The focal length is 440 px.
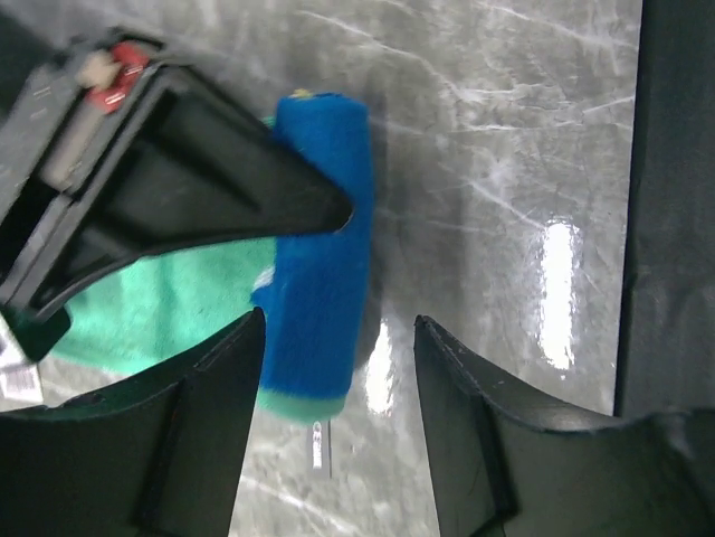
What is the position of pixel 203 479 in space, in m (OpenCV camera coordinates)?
(-0.033, 0.045, 0.093)

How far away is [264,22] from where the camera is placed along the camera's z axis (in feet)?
0.634

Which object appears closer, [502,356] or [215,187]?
[215,187]

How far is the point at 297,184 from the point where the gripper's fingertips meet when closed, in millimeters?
53

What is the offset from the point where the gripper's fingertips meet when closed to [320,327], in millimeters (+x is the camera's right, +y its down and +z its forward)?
(-8, 4, 20)

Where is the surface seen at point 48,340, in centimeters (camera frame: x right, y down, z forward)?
(-15.0, 3.4, 21.0)

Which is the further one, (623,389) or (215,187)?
(623,389)

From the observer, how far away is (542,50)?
170mm

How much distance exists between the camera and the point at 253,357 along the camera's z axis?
13.3 centimetres

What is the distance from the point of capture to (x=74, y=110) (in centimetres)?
12.7

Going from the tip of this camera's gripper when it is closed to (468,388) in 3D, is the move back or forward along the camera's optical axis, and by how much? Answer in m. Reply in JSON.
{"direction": "back", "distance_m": 0.064}

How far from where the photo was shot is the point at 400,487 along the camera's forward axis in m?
0.218

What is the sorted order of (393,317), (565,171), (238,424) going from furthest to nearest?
(393,317)
(565,171)
(238,424)

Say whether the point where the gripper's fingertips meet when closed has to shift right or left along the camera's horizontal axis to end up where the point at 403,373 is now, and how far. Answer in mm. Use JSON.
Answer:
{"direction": "right", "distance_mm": 29}

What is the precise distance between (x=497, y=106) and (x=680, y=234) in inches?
3.41

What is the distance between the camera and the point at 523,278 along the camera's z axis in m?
0.186

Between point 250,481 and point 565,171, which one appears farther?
point 250,481

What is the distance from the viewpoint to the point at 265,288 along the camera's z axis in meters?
0.209

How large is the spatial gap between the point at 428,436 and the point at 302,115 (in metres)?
0.120

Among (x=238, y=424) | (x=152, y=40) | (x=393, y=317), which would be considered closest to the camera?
(x=238, y=424)

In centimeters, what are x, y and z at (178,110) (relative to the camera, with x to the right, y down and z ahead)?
(-5.9, -5.3, 14.4)

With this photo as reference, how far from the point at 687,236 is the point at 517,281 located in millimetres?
65

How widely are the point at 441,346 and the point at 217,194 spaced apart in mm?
95

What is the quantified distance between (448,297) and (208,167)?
0.371ft

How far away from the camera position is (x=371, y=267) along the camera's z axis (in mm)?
202

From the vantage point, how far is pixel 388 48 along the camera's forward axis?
183 millimetres

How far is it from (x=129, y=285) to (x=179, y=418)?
0.171 metres
